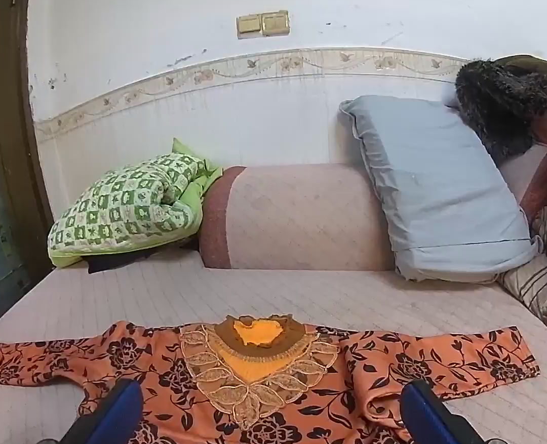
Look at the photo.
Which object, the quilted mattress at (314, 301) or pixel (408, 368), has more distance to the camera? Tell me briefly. Farther: the quilted mattress at (314, 301)
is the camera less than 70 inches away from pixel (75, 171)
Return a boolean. true
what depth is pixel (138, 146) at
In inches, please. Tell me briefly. The camera is 41.0 inches from pixel (138, 146).
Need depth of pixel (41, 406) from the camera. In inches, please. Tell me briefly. Estimated at 11.7 inches.
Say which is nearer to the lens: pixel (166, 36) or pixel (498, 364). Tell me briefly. Pixel (498, 364).
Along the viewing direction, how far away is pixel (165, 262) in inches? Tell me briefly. It's about 30.9 inches away.
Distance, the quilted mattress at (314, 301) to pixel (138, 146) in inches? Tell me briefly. I'd say 33.6 inches.
